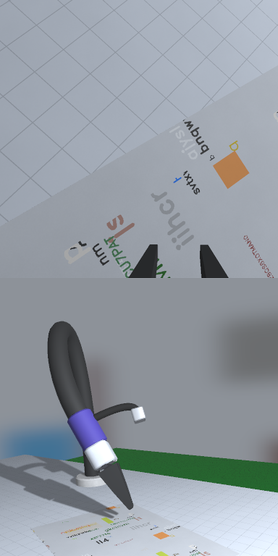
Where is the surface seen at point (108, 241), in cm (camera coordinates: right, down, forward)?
(-1.7, 6.3, 16.7)

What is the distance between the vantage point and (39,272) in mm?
161

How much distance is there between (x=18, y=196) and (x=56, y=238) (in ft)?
0.11

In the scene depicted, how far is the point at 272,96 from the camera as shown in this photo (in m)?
0.20

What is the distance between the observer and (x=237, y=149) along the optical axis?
0.616 ft

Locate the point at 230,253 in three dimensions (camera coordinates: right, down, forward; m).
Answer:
(0.061, 0.077, 0.171)

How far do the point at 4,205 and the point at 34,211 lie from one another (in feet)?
0.06

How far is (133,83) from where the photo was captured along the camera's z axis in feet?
0.63

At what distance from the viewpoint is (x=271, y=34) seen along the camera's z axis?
21.4 centimetres

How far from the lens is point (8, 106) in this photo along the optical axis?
0.18 meters

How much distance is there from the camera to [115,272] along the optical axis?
163 millimetres

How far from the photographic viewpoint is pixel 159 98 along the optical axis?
0.628ft

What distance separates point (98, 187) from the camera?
174 millimetres

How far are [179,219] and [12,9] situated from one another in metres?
0.18

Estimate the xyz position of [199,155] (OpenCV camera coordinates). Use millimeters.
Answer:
(43, 12, 184)

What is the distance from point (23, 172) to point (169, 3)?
6.37 inches
